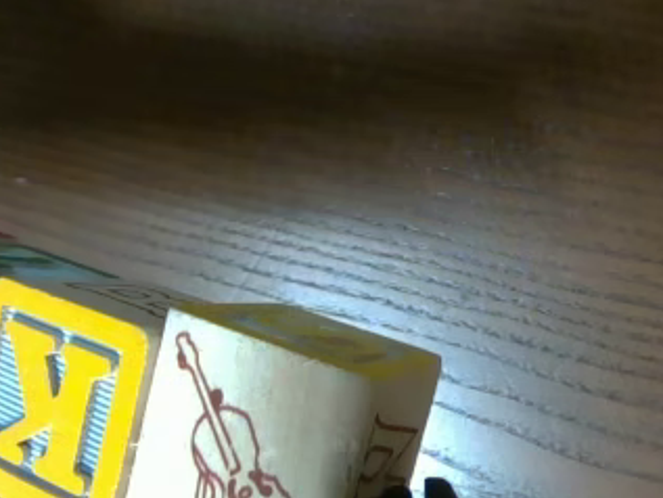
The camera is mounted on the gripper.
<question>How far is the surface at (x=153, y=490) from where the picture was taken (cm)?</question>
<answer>Maybe 9.3 cm.</answer>
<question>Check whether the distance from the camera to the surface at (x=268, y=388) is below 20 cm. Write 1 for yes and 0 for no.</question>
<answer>1</answer>
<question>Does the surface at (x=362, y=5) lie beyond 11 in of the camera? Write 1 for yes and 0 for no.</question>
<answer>0</answer>
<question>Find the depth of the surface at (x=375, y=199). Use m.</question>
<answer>0.173 m.</answer>
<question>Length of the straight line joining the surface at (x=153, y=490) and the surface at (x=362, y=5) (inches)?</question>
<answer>Straight line: 4.7 in.</answer>
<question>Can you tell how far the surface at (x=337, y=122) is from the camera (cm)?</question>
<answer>Estimated at 17.2 cm.</answer>
